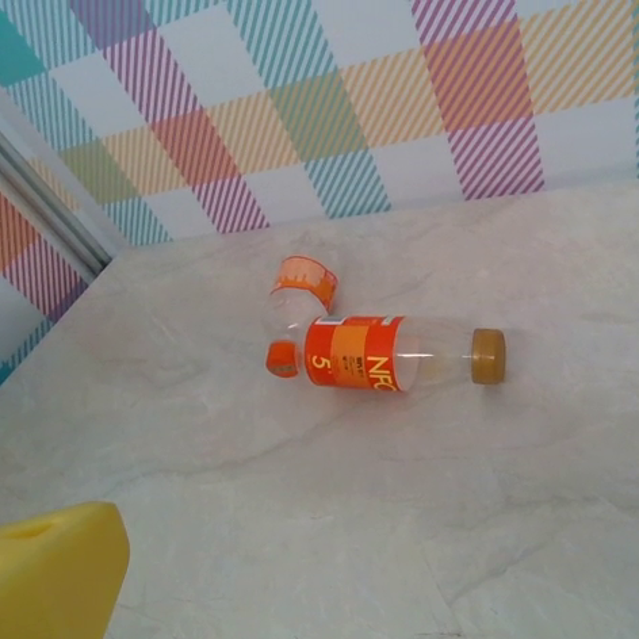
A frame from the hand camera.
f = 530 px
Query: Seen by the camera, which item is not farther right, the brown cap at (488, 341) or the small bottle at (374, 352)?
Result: The small bottle
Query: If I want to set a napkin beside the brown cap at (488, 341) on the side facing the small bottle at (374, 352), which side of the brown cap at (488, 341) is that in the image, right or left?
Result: Left
